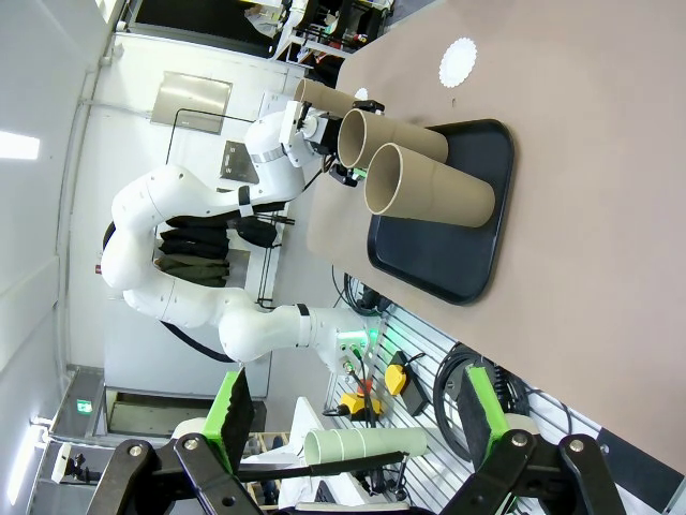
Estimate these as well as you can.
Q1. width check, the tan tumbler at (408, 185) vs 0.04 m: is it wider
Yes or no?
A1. yes

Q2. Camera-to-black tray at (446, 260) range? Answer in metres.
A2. Looks like 0.570 m.

